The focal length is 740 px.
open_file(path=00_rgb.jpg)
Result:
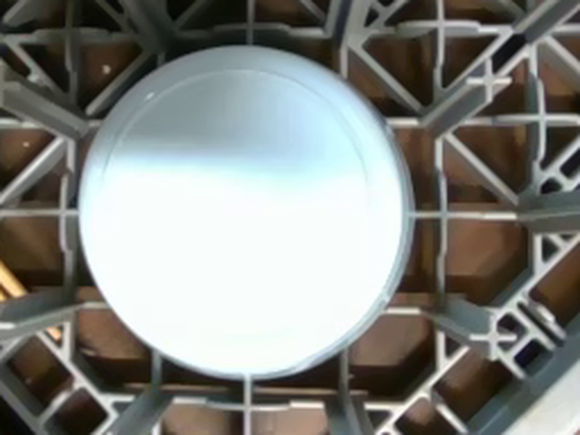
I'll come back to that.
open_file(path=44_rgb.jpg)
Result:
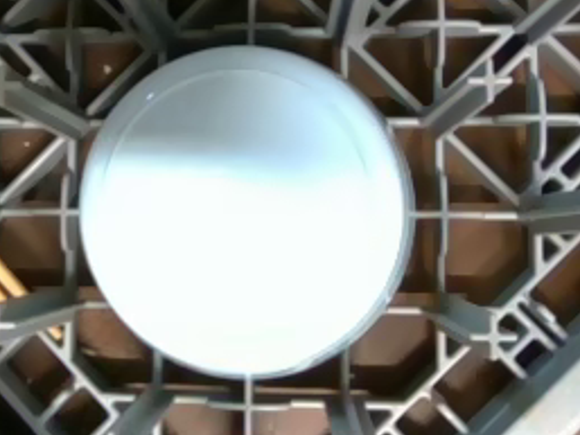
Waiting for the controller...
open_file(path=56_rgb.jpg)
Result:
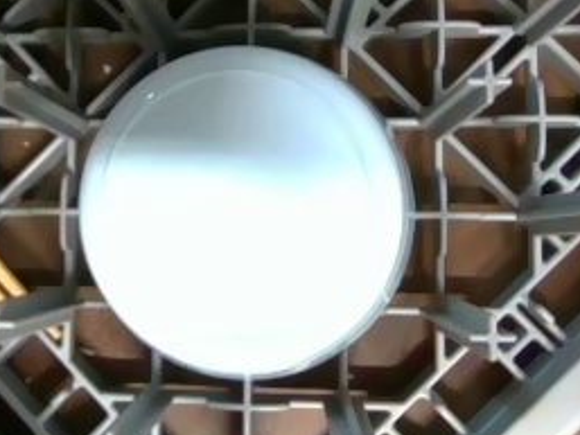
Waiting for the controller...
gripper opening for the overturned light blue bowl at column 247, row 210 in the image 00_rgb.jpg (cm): 10.2
